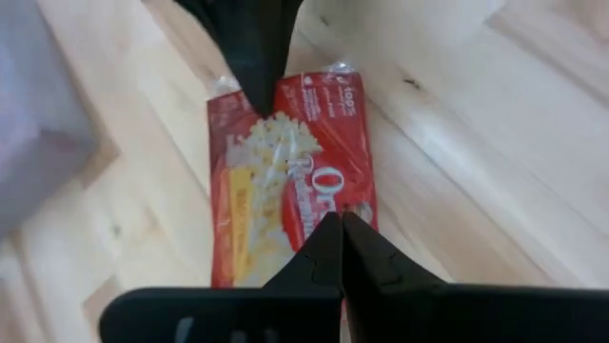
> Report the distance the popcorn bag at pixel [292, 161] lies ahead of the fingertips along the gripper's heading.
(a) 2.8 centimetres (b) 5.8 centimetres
(b)
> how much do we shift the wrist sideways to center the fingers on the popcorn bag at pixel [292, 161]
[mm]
18 millimetres to the left
